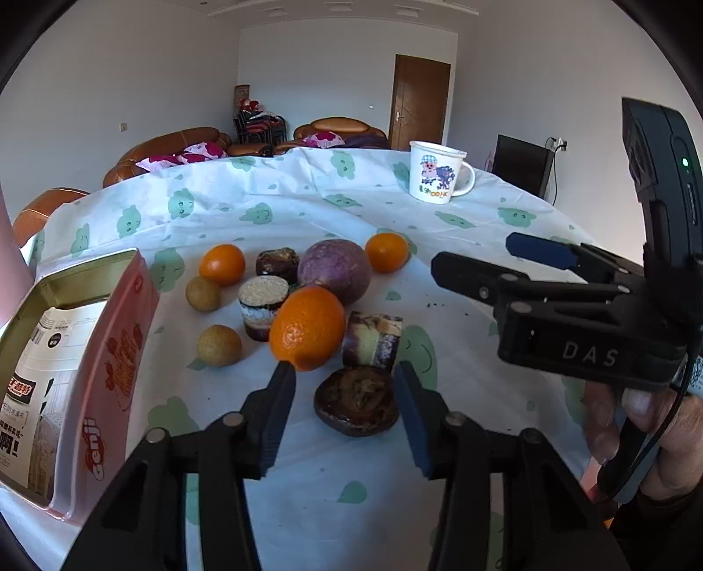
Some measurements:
The estimated depth of the dark brown wrinkled fruit at (357,406) from the camera is 11.4 centimetres.
The estimated depth of the worktop at (454,329) from the camera is 18.3 centimetres.
The estimated depth of the spot at (434,505) from the camera is 9.2 centimetres.
The estimated depth of the spot at (364,449) from the camera is 11.6 centimetres.
The estimated depth of the spot at (252,92) from the camera is 328.7 centimetres.
